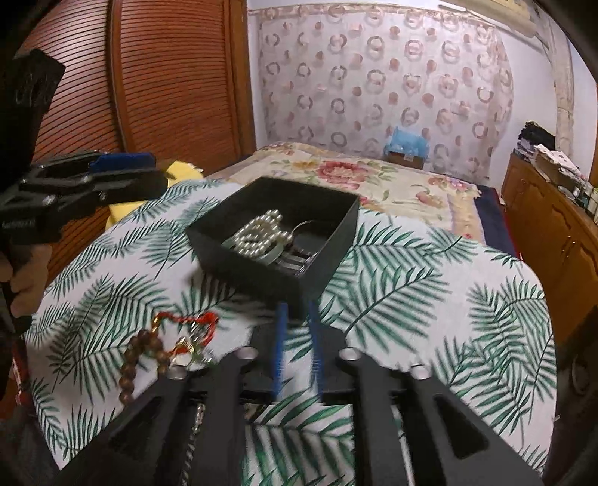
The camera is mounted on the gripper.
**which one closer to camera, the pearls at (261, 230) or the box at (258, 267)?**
the box

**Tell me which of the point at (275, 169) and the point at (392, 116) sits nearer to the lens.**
the point at (275, 169)

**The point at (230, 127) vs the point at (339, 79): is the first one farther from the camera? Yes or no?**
no

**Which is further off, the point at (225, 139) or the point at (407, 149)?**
the point at (407, 149)

